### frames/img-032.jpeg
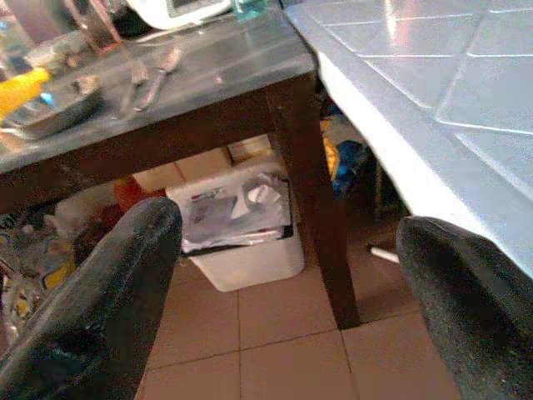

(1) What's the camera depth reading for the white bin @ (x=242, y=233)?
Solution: ~0.878 m
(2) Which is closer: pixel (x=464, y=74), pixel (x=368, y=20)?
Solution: Pixel (x=464, y=74)
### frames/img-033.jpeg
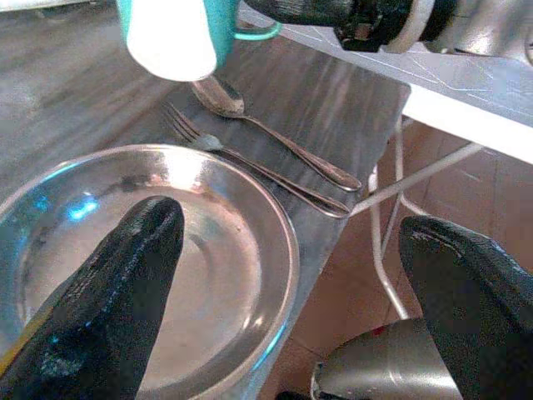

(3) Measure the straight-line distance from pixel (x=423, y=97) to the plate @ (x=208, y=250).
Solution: ~0.359 m
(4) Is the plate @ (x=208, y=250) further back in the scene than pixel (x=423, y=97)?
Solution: No
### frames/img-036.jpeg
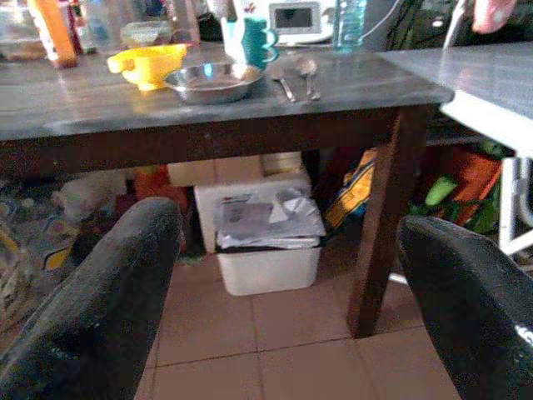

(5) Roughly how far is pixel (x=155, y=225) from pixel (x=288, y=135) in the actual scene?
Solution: ~0.479 m
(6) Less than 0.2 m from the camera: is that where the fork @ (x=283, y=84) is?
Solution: No
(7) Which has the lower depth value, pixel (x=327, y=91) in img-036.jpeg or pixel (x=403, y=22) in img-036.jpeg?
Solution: Pixel (x=327, y=91) in img-036.jpeg
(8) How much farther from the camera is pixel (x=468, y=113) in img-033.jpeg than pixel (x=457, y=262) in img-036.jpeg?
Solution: 0.346 m
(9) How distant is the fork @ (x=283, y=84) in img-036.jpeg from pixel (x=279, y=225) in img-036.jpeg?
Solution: ~0.488 m
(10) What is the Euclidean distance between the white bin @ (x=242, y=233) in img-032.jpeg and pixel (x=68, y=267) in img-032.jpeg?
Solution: ~0.704 m
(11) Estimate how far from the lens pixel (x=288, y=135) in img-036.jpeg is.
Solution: ~0.547 m
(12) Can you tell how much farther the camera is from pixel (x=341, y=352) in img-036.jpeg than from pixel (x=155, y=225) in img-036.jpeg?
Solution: ~0.839 m
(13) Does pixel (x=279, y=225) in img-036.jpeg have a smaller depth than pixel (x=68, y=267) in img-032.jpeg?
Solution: Yes
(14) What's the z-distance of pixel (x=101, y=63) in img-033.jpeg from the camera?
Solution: ~0.331 m
